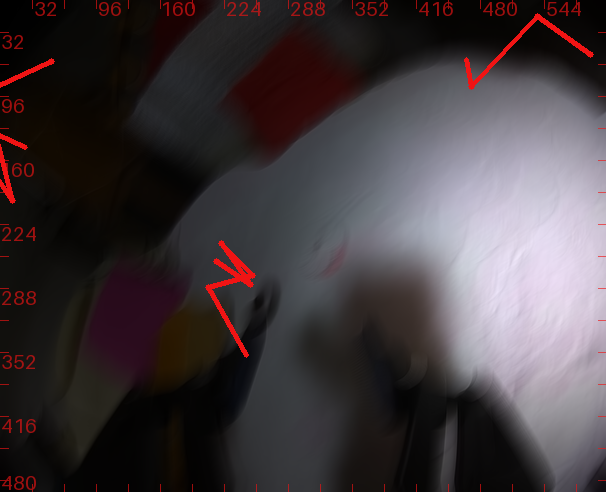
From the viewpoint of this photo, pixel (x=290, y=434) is 17.9 cm away.
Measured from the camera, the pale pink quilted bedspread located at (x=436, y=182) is 19.0 cm away.
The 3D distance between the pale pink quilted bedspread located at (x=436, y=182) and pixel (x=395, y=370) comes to 18.9 cm.
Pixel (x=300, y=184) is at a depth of 37.7 cm.
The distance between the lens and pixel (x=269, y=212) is 40.9 cm.
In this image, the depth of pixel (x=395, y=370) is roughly 7.8 cm.
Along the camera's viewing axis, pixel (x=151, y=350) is 53.6 cm out.
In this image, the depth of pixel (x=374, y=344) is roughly 9.5 cm.
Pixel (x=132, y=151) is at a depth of 75.1 cm.
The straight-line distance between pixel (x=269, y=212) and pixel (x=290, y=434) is 34.9 cm.
